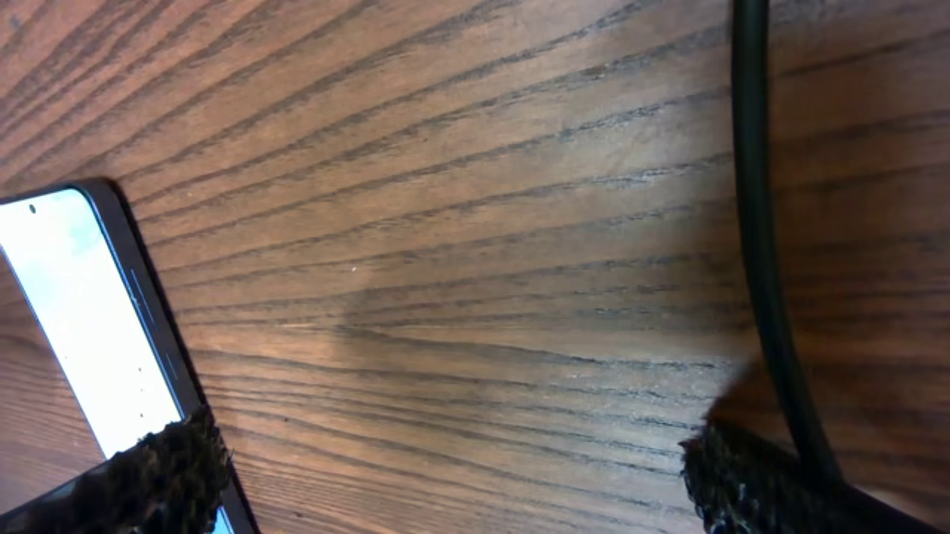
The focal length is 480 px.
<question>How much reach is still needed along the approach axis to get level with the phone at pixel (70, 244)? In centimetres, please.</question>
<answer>7.3 centimetres from the fingertips.</answer>
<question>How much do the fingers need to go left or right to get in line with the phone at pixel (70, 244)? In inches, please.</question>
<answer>That's 5.2 inches left.</answer>
